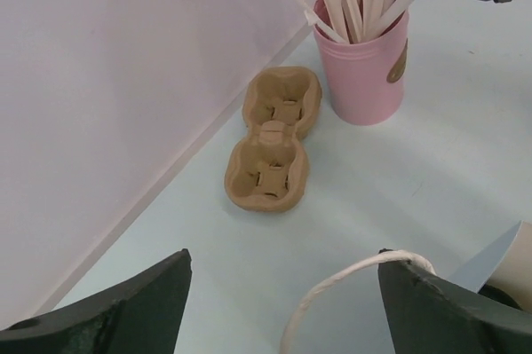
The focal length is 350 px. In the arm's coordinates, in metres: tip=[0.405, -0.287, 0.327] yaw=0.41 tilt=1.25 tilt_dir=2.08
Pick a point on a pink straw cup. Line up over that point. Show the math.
Pink straw cup: at (364, 71)
Going straight down, the gripper lands at: (356, 314)
Error right in the picture ≈ 0.040 m
Error up in the picture ≈ 0.261 m
Picture right, in the arm's axes = (cos(yaw), sin(yaw)) = (cos(0.41), sin(0.41)) = (0.917, 0.399)
Picture up, in the arm's axes = (-sin(yaw), cos(yaw)) = (-0.399, 0.917)
Move = error right * picture right + error up * picture up = 0.040 * (0.917, 0.399) + 0.261 * (-0.399, 0.917) = (-0.067, 0.255) m
Goal = tip + move = (0.405, -0.287) + (-0.067, 0.255) = (0.338, -0.032) m
Distance to move = sqrt((-0.067)^2 + 0.255^2) = 0.264 m
Lined up before moving (within 0.02 m)? 0.264 >= 0.02, so no
